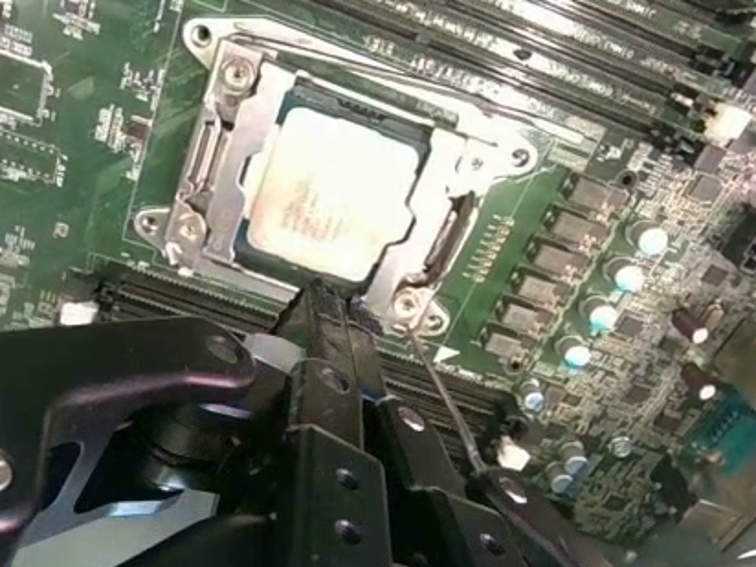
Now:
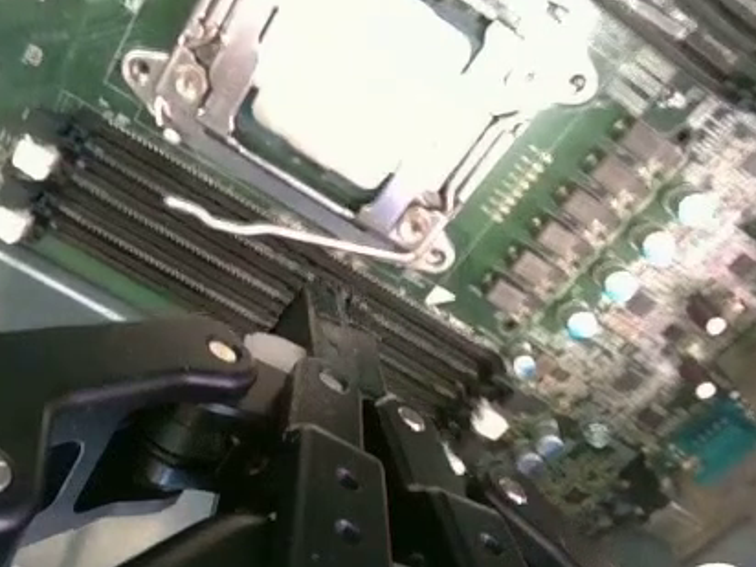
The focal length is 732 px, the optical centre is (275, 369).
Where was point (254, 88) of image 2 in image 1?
[245, 221]
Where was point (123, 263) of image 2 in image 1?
hidden
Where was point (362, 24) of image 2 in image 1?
[322, 154]
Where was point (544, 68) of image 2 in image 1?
[488, 152]
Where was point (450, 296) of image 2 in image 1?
[454, 352]
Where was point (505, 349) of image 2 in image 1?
[515, 387]
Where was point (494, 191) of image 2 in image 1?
[471, 259]
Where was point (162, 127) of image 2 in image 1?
[176, 265]
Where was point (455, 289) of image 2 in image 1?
[457, 345]
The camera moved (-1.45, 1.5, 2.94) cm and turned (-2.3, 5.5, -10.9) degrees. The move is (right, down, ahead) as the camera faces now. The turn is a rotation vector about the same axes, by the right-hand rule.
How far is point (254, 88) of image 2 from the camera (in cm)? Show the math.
Match in image 1: (245, 221)
Lens distortion: small
Without the rotation = (245, 221) rotated by (2.3, -5.5, 10.9) degrees = (206, 179)
Shift in y = 179 − 88 = 91 px
Pixels from centre = 179 − 369 = -190 px
Depth = (focal length × move down − pixels from centre × move ahead) / shift = (732 × 1.5 − (-190) × 2.94) / 91 = (1098 − (-558.6)) / 91 = 1656.6 / 91 = 18.2 cm
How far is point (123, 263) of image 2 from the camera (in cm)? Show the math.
Match in image 1: hidden, so can't triangulate
Depth by eye ≈ 21.2 cm
